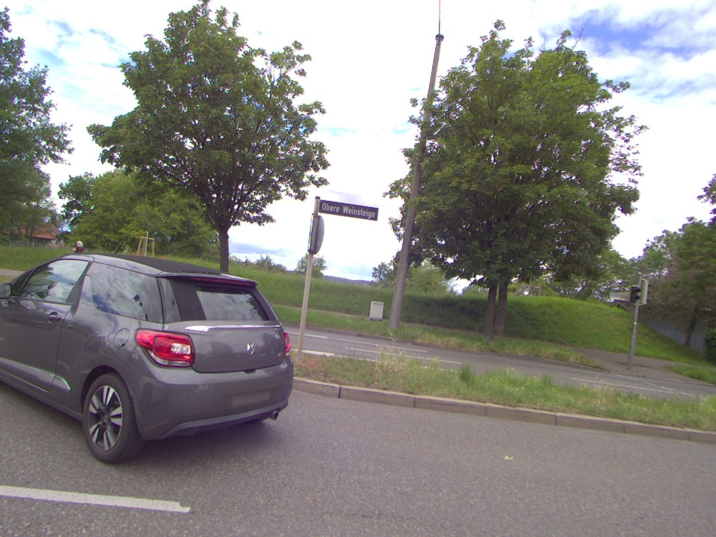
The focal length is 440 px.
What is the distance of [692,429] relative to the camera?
644 cm

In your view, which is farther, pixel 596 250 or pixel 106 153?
pixel 596 250

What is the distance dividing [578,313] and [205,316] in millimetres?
27238

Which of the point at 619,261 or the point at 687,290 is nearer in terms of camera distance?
the point at 687,290

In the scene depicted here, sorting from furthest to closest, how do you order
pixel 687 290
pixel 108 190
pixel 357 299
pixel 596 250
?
pixel 108 190, pixel 687 290, pixel 357 299, pixel 596 250

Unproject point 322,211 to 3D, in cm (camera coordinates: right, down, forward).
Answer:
(-56, -84, 687)

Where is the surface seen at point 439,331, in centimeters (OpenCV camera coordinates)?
(330, 246, 1801)

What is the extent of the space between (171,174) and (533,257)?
1294 cm

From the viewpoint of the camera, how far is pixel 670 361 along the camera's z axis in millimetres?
22466

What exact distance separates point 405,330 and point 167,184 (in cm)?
1078

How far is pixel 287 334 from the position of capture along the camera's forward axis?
360 centimetres

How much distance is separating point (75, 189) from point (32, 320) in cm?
6513

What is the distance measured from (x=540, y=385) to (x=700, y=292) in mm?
18734

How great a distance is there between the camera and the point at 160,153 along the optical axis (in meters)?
12.4

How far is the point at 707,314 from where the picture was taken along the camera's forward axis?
2528 cm

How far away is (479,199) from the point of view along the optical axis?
15.7 m

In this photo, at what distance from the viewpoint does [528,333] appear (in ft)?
73.9

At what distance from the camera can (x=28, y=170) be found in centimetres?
2247

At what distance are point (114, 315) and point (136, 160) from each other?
1151 centimetres

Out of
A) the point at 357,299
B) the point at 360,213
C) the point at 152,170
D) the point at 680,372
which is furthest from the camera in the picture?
the point at 357,299

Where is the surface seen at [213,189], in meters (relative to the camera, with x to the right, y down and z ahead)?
(-5.24, -2.75, 15.80)

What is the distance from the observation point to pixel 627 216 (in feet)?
66.5
